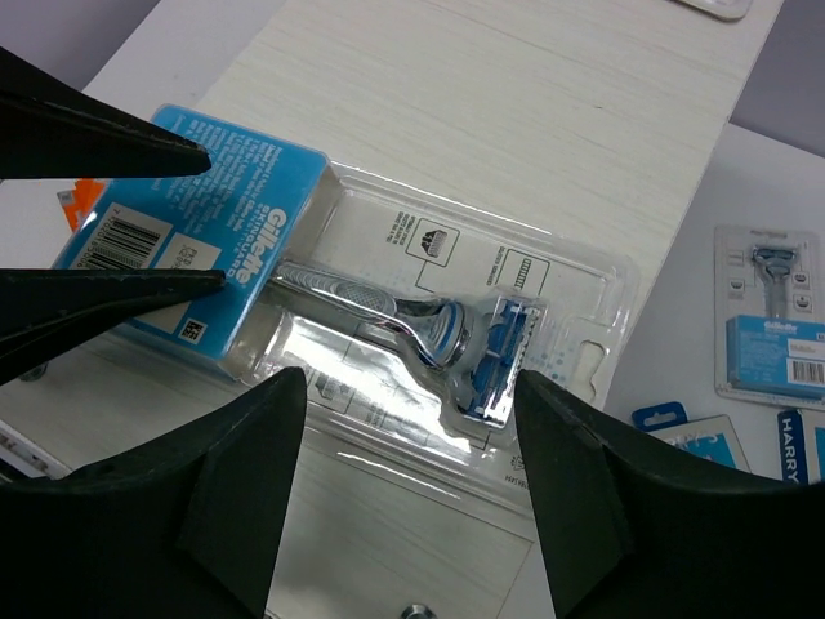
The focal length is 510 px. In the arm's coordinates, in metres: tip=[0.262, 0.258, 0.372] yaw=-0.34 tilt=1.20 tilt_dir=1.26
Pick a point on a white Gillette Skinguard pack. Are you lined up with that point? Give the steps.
White Gillette Skinguard pack: pixel (410, 299)
Going straight down, the gripper lands at: (404, 386)
Offset right in the picture ~ 0.002 m
Offset up in the picture ~ 0.030 m
Picture right, in the arm's axes = (cos(yaw), sin(yaw)) = (cos(-0.34), sin(-0.34)) = (0.943, -0.333)
Picture up, in the arm's axes = (-sin(yaw), cos(yaw)) = (0.333, 0.943)
Move = offset right * picture right + offset up * picture up = 0.002 * (0.943, -0.333) + 0.030 * (0.333, 0.943) = (0.012, 0.028) m
Goal = tip + move = (0.262, 0.258) + (0.012, 0.028) = (0.274, 0.286) m
Distance to move = sqrt(0.012**2 + 0.028**2) = 0.030 m
Lined up (within 0.02 m)? 0.030 >= 0.02, so no
